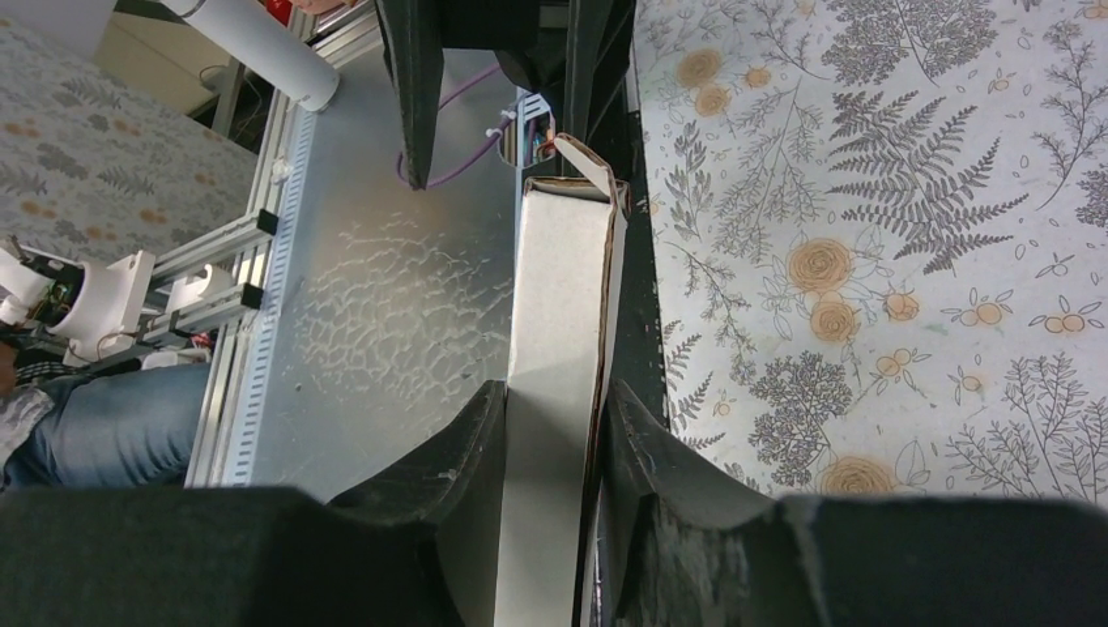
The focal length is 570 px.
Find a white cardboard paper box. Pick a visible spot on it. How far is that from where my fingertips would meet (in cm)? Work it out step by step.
Where the fingertips would meet: pixel (556, 389), depth ≈ 14.9 cm
White cardboard paper box: pixel (571, 221), depth ≈ 14.3 cm
Forward = object depth - fingertip depth = 14.3 - 14.9 = -0.6 cm
Right of the fingertips ≈ 0.4 cm
Down from the fingertips ≈ -4.3 cm
Total distance = √(forward² + right² + down²) = √((-0.6)² + 0.4² + (-4.3)²) = 4.4 cm
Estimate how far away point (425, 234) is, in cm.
59.1
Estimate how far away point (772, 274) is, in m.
0.396
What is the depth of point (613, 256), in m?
0.141
